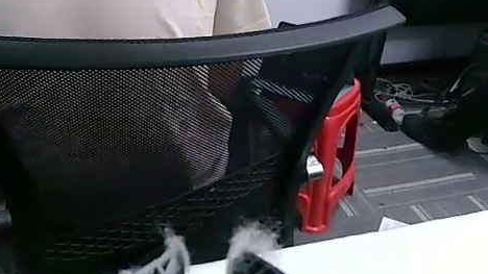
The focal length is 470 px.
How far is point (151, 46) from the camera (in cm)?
42.5
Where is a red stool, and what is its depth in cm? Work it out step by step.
Location: (320, 196)
Opposite edges: (313, 232), (359, 82)
Size in the image = sqrt((359 - 313)^2 + (232 - 82)^2) = 157 px
Actual size ≈ 38.9 cm
Distance = focal length * actual size / size in the image = 470 * 38.9 / 157 = 116.5 cm
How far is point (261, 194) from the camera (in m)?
0.69
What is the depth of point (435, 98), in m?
1.66
